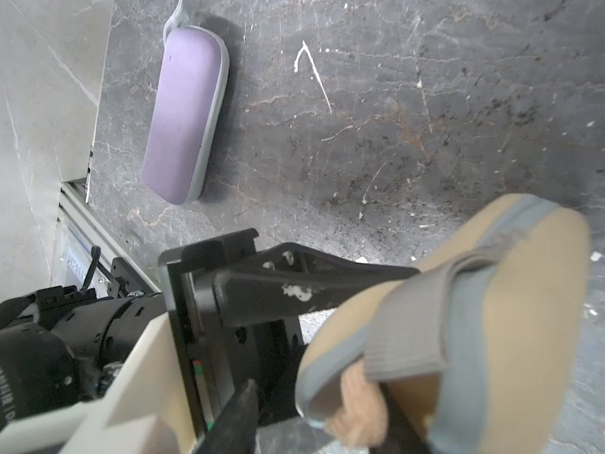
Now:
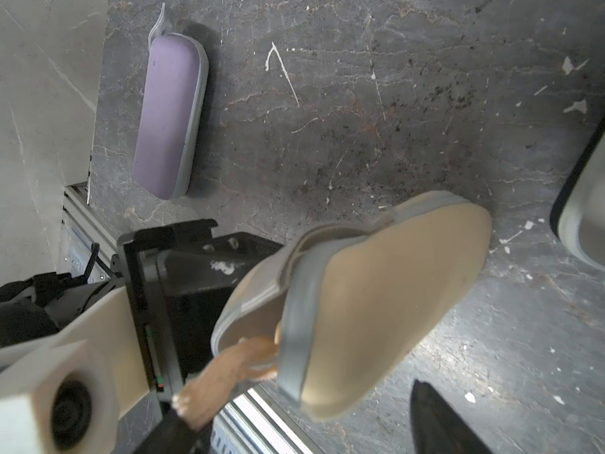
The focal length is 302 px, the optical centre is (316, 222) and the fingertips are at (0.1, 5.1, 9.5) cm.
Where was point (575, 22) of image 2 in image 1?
out of view
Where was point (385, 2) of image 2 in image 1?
[437, 4]
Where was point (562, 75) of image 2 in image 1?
out of view
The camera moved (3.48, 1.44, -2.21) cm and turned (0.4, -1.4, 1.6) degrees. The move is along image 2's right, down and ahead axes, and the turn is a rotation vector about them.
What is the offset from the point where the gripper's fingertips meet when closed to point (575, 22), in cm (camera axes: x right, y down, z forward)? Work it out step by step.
Match in image 1: out of view, so can't triangulate
Estimated depth ~ 18.5 cm
Right of the camera ~ 15.9 cm
Down from the camera ~ -11.4 cm
Offset = (right, down, depth) - fingertips = (15.9, -11.4, 18.5) - (0.1, 5.1, 9.5) = (15.8, -16.5, 9.0) cm
Between the fingers? no
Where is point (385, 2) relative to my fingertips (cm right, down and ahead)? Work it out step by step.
Match in image 1: (437, 4)
Lens distortion: small
Corrected for the turn = (437, 4) rotated by (-0.4, 1.4, -1.6) degrees = (439, 2)
Shift in x = 439 - 385 = 54 px
Pixels from centre = 439 - 316 = 123 px
Depth = (focal length * move right - pixels from centre * move ahead) / shift = (302 * 3.48 - 123 * (-2.21)) / 54 = (1050.96 - (-271.83)) / 54 = 1322.79 / 54 = 24.5 cm
Right of the camera ~ 5.6 cm
Down from the camera ~ -16.7 cm
Offset = (right, down, depth) - fingertips = (5.6, -16.7, 24.5) - (0.1, 5.1, 9.5) = (5.5, -21.8, 15.0) cm
Between the fingers? no
